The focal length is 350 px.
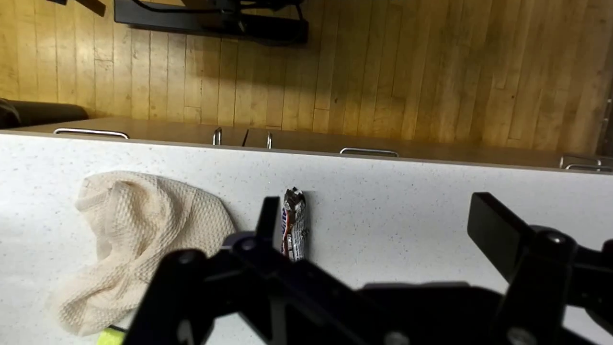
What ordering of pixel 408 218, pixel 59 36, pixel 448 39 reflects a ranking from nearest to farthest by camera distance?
pixel 408 218
pixel 59 36
pixel 448 39

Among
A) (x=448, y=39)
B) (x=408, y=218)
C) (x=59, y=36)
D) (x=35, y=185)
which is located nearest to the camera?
(x=35, y=185)

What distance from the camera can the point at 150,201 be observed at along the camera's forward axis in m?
0.39

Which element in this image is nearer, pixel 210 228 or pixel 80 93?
pixel 210 228

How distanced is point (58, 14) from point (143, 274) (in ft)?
3.66

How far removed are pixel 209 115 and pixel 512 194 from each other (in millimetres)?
963

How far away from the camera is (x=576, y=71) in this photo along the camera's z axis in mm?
1371

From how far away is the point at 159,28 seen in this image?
1098 millimetres

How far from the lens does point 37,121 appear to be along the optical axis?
2.802 feet

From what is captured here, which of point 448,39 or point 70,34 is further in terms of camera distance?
point 448,39

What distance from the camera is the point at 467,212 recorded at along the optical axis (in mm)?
505

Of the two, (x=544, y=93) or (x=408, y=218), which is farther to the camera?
(x=544, y=93)

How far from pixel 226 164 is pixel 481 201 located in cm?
33.6

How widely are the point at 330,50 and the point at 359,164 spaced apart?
86.5cm

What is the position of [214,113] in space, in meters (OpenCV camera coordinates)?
(-0.323, -0.204, 1.198)

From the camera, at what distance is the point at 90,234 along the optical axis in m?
0.42

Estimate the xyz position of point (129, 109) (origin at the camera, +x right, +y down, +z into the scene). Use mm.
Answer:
(-596, -212, 1161)

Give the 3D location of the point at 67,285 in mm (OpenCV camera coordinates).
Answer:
(-285, 132, 414)

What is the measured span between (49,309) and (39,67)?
0.99 m

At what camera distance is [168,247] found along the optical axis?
385 mm

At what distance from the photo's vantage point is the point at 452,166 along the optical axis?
48.7cm

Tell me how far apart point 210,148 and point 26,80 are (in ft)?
3.51

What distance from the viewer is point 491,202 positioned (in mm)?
146
